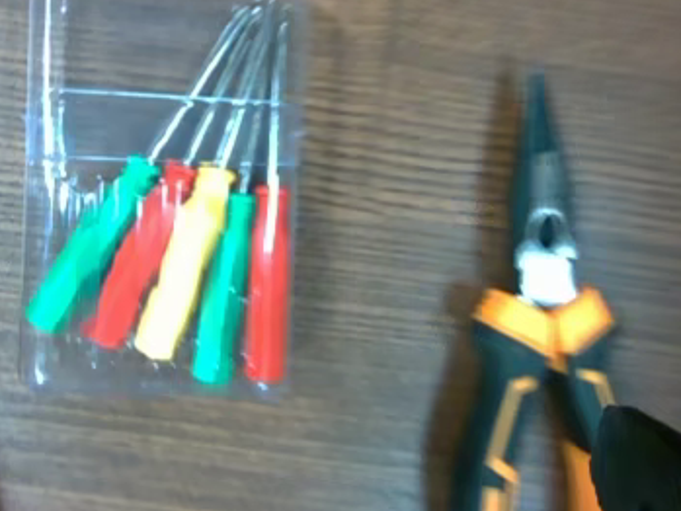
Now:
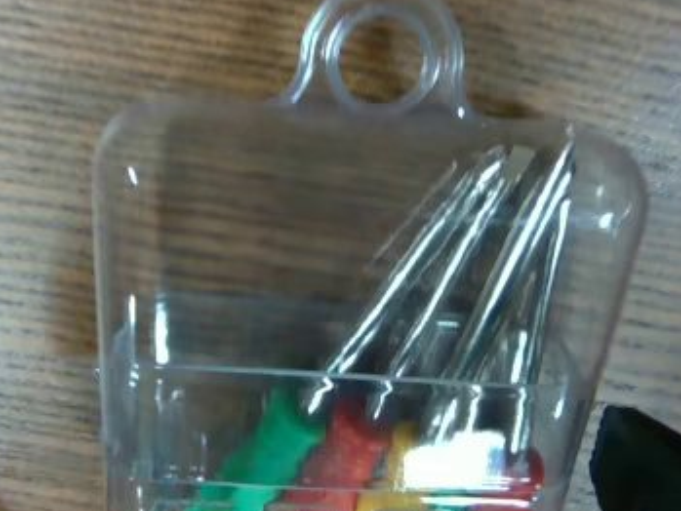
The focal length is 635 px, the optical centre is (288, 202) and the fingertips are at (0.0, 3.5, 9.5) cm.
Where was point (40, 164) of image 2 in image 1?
out of view
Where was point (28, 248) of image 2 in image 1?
out of view
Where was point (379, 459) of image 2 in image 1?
[190, 177]
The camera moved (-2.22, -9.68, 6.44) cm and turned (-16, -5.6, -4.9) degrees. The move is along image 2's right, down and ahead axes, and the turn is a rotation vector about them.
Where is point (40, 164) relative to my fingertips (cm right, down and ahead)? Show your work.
In image 1: out of view, so can't triangulate
Estimated depth: about 10.1 cm
Right of the camera = (x - centre x) * depth / focal length = (40 - 288) * 10.1 / 635 = -3.9 cm
Down from the camera = (y - centre y) * depth / focal length = (164 - 202) * 10.1 / 635 = -0.6 cm
From the fingertips = (right, down, depth) - fingertips = (-3.9, -0.6, 10.1) - (0.0, 3.5, 9.5) = (-3.9, -4.1, 0.6) cm
If I closed now, would that point be between the fingertips? no
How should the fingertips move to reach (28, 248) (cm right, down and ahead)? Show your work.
In image 1: out of view, so can't triangulate
Estimated depth: about 10.6 cm
Right of the camera = (x - centre x) * depth / focal length = (28 - 288) * 10.6 / 635 = -4.3 cm
Down from the camera = (y - centre y) * depth / focal length = (248 - 202) * 10.6 / 635 = 0.8 cm
From the fingertips = (right, down, depth) - fingertips = (-4.3, 0.8, 10.6) - (0.0, 3.5, 9.5) = (-4.3, -2.7, 1.1) cm
If I closed now, would that point be between the fingertips? no
